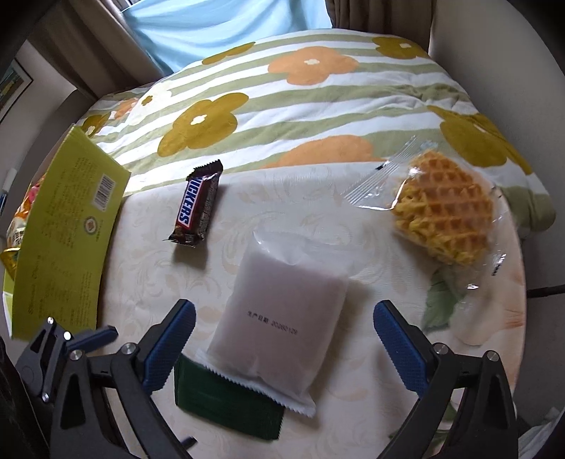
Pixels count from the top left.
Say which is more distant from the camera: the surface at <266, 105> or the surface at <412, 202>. The surface at <266, 105> lies farther out.
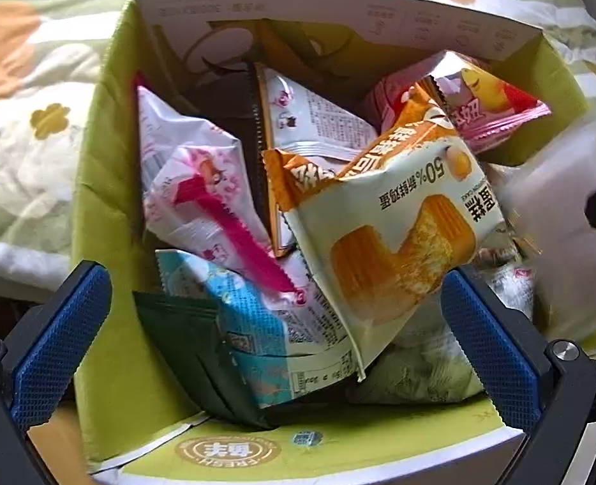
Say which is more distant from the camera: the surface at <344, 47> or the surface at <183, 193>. The surface at <344, 47> lies farther out.
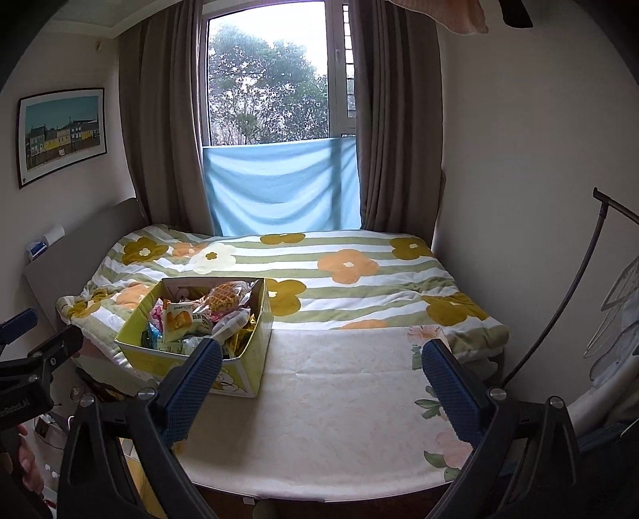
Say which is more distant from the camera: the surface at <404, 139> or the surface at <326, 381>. The surface at <404, 139> lies farther out.
